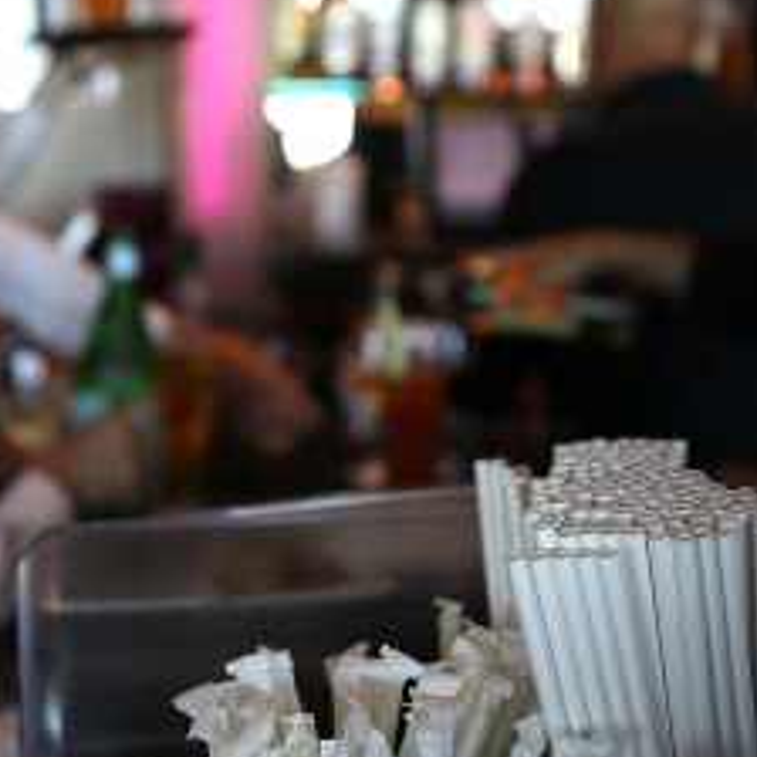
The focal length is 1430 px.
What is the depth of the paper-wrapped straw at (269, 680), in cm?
59.0
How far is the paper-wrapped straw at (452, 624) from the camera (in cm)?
71.8
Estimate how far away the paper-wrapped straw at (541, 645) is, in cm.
57.3
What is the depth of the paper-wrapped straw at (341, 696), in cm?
59.8
